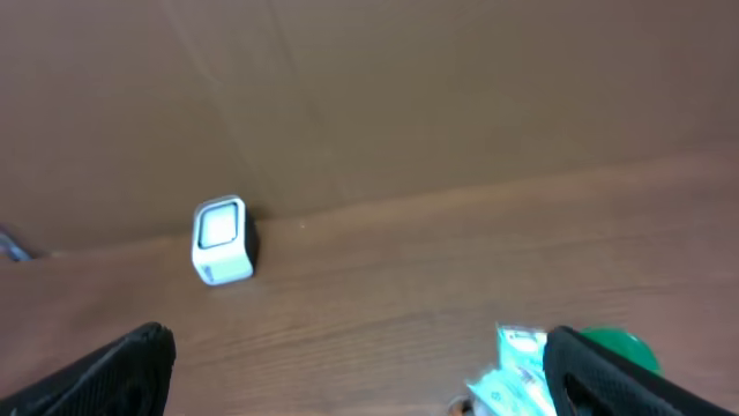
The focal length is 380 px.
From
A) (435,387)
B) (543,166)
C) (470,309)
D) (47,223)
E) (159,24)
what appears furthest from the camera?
(47,223)

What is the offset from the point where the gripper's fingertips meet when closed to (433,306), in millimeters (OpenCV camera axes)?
(87, 96, 392)

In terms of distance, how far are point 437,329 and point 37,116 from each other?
0.76 metres

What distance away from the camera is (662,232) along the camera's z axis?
1.587 feet

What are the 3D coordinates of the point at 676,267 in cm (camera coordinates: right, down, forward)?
(36.8, 7.3, 44.1)

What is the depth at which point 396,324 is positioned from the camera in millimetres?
480

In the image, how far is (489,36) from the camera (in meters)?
0.51

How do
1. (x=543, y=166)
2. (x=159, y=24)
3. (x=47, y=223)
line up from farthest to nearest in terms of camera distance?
(x=47, y=223) → (x=543, y=166) → (x=159, y=24)

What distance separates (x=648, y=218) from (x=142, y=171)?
84.5cm

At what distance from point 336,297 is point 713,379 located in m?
0.41

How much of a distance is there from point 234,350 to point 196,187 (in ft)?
1.15

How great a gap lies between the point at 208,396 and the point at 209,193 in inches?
15.40

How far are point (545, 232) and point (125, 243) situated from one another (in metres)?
0.86

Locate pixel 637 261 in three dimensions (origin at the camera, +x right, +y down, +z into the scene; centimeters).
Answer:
(33.7, 6.9, 46.1)

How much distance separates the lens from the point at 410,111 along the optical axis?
23.32 inches

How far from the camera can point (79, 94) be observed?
61.9 cm

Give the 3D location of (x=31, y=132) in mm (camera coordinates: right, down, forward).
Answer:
(-612, -135, 678)

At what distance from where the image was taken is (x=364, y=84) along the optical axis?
0.57 m

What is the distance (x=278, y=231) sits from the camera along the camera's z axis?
27.66 inches

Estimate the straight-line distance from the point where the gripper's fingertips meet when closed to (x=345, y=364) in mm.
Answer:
393

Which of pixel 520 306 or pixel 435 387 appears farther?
pixel 520 306

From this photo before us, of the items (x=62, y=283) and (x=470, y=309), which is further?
(x=62, y=283)

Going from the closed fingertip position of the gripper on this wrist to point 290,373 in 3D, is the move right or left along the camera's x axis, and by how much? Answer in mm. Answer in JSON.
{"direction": "left", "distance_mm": 94}

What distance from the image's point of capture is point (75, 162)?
2.345 ft

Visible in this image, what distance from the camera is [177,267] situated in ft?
2.28

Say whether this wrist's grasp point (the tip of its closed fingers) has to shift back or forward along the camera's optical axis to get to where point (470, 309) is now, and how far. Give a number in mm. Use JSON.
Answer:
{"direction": "forward", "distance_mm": 376}

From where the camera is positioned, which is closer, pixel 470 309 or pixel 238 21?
pixel 470 309
